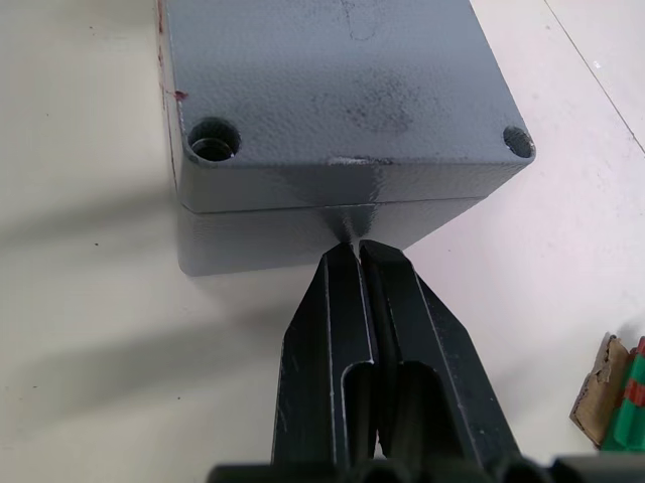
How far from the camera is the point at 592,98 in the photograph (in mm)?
215

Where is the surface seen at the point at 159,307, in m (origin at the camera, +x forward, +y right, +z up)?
(0.105, -0.044, -0.018)

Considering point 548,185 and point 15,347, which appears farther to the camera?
point 548,185

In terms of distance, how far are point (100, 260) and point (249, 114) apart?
0.07 metres

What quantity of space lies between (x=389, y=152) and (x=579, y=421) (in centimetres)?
12.7

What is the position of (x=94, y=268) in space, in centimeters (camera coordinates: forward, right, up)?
(10.3, -6.1, -0.7)

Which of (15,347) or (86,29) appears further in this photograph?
(86,29)

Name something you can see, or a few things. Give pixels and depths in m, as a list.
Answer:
- lid (333, 92): 0.069 m

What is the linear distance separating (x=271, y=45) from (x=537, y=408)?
0.14 meters

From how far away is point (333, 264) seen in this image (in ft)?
0.29

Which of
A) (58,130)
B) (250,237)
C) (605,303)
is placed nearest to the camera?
(250,237)

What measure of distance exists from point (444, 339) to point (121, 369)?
0.08m

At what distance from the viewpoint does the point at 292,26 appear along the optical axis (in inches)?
2.87

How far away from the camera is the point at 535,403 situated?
13.3cm

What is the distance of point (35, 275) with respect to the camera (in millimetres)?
98

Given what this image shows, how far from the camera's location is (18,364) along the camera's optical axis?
0.297 feet

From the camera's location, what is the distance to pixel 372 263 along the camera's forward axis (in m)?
0.09

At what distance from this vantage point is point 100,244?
10.5 cm
